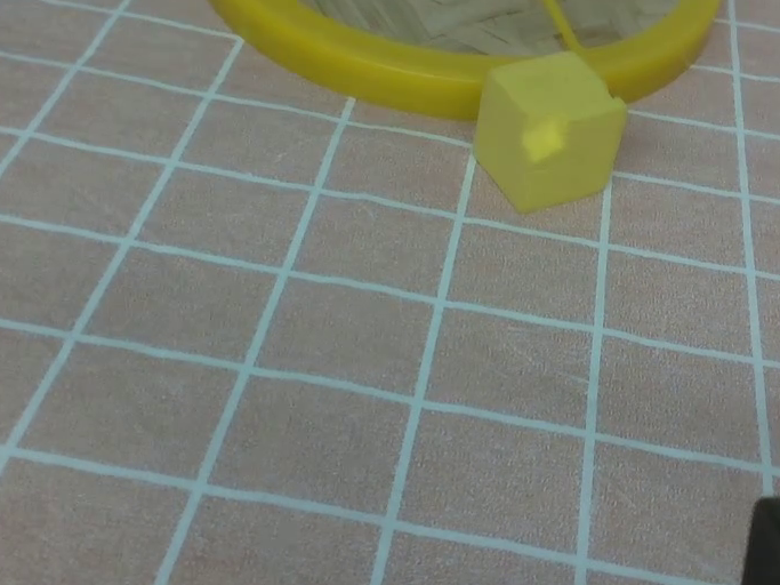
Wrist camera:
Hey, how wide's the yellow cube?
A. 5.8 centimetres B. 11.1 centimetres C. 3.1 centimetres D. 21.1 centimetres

A.

